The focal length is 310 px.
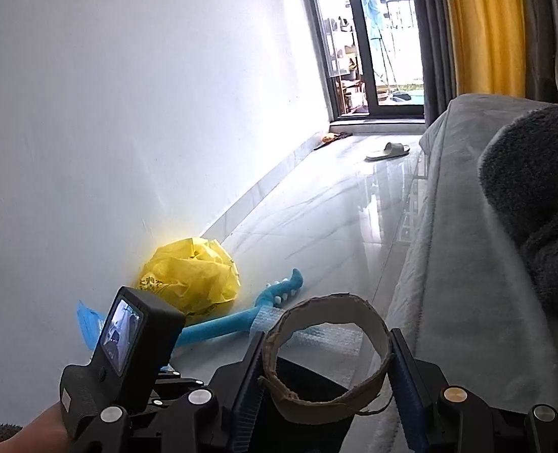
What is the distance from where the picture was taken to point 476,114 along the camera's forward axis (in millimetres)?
652

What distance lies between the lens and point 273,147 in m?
1.630

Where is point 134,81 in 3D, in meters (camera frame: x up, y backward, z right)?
(0.491, -0.885, -0.501)

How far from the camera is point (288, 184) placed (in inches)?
64.64

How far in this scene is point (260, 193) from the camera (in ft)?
5.059

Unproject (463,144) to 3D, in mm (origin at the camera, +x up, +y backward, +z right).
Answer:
(170, -517, 351)

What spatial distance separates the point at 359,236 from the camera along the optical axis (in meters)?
1.093

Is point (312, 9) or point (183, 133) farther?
point (312, 9)

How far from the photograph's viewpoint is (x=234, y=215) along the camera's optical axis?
1385 mm

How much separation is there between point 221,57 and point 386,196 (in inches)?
37.71

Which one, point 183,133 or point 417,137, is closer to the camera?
point 183,133

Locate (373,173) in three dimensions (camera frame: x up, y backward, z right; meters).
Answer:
(0.273, -1.493, 0.466)

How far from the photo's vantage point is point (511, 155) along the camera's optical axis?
23.1 cm

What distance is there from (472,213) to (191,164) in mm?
1034

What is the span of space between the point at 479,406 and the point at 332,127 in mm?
2287

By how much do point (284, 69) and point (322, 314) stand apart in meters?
1.795

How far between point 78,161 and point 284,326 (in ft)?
2.985

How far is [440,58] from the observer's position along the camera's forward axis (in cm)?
135.8

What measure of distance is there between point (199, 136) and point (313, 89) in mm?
1103

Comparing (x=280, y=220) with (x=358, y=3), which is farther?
(x=358, y=3)

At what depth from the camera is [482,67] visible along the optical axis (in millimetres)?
1255

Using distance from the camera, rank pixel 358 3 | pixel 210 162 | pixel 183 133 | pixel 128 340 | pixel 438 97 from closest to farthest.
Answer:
pixel 128 340, pixel 183 133, pixel 210 162, pixel 438 97, pixel 358 3

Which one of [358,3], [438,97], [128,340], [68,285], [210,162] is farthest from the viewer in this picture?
[358,3]
